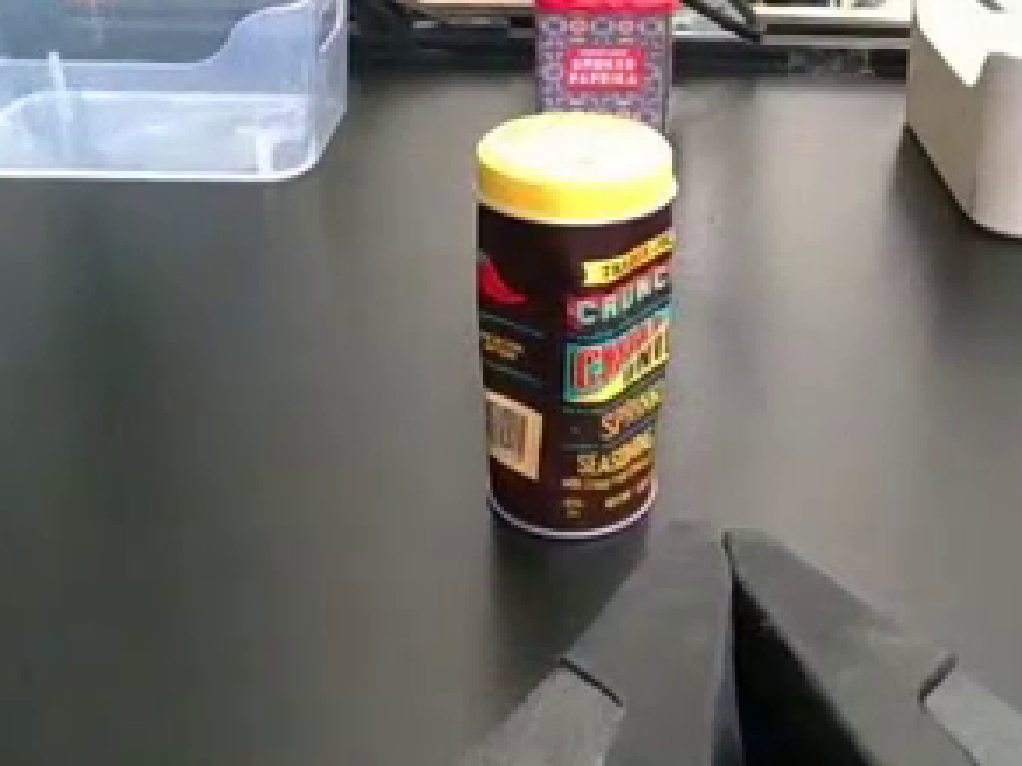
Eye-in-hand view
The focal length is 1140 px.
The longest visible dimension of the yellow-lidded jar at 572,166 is 12cm.
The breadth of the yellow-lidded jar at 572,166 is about 5cm.
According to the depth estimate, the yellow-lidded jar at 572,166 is 28cm from the camera.
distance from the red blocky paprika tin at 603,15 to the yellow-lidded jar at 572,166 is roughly 30cm
